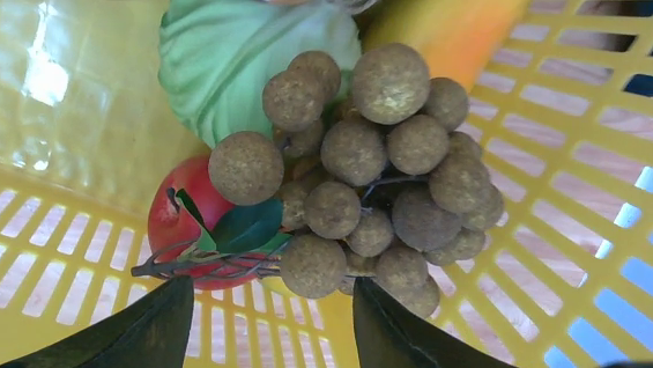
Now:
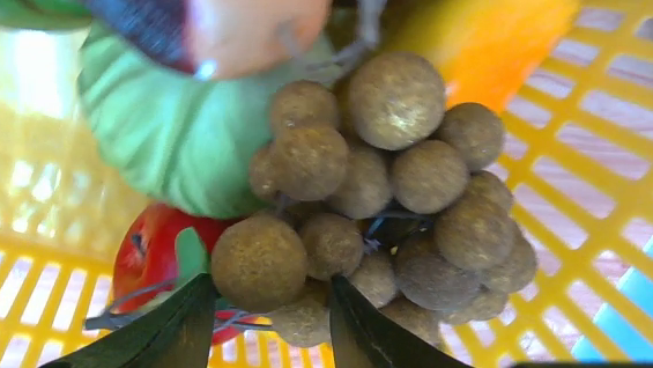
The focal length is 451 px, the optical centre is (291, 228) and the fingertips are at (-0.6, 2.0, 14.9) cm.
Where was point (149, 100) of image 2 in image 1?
[214, 43]
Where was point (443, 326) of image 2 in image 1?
[433, 268]
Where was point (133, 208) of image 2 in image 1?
[160, 166]
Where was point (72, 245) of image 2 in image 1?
[101, 198]
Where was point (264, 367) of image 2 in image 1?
[269, 314]
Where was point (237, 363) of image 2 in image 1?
[245, 308]
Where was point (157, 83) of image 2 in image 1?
[224, 32]
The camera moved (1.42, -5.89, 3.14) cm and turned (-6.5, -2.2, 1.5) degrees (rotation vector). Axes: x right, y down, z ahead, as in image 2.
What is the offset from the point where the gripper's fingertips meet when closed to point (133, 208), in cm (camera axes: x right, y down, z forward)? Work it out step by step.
In image 1: (160, 166)
Lens distortion: small
Corrected for the turn = (160, 166) rotated by (6.5, 2.2, -1.5) degrees = (174, 117)
Shift in y = 117 − 208 = -91 px
Pixels from centre = 117 − 228 = -111 px
Depth = (focal length × move down − pixels from centre × move ahead) / shift = (451 × (-5.89) − (-111) × 3.14) / (-91) = (-2656.39 − (-348.54)) / (-91) = -2307.85 / (-91) = 25.4 cm
Right of the camera = (x − centre x) × depth / focal length = (133 − 291) × 25.4 / 451 = -8.9 cm
Down from the camera = (y − centre y) × depth / focal length = (208 − 228) × 25.4 / 451 = -1.1 cm
From the fingertips = (right, down, depth) − fingertips = (-8.9, -1.1, 25.4) − (-0.6, 2.0, 14.9) = (-8.3, -3.1, 10.5) cm
Is that point where the fingertips would close? no
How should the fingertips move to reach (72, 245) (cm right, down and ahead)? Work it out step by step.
In image 1: (101, 198)
Lens distortion: small
Corrected for the turn = (101, 198) rotated by (6.5, 2.2, -1.5) degrees = (117, 152)
Shift in y = 152 − 245 = -93 px
Pixels from centre = 152 − 228 = -76 px
Depth = (focal length × move down − pixels from centre × move ahead) / shift = (451 × (-5.89) − (-76) × 3.14) / (-93) = (-2656.39 − (-238.64)) / (-93) = -2417.75 / (-93) = 26.0 cm
Right of the camera = (x − centre x) × depth / focal length = (72 − 291) × 26.0 / 451 = -12.6 cm
Down from the camera = (y − centre y) × depth / focal length = (245 − 228) × 26.0 / 451 = 1.0 cm
From the fingertips = (right, down, depth) − fingertips = (-12.6, 1.0, 26.0) − (-0.6, 2.0, 14.9) = (-12.0, -1.0, 11.1) cm
Is that point where the fingertips would close? no
